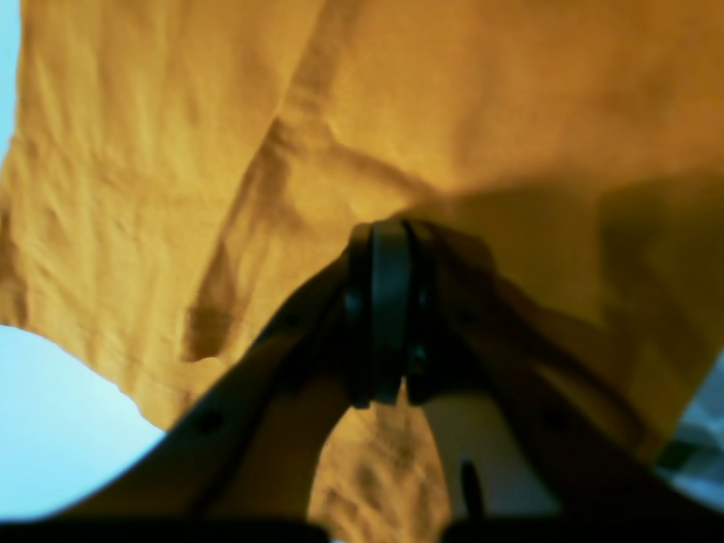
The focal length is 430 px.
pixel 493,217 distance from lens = 10.6 cm.
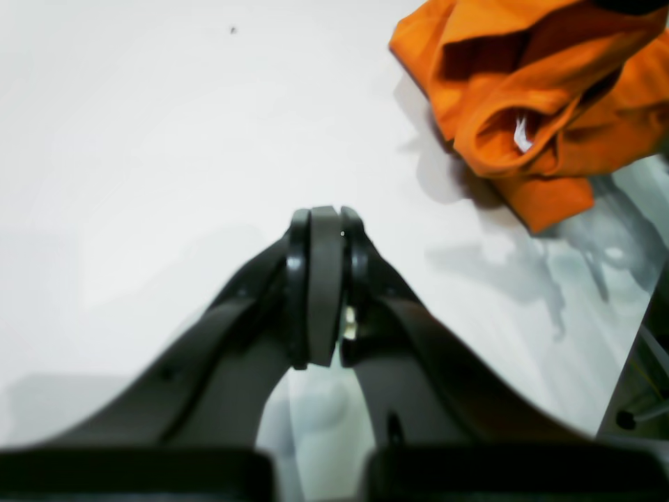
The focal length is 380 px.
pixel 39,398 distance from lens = 10.7 cm.
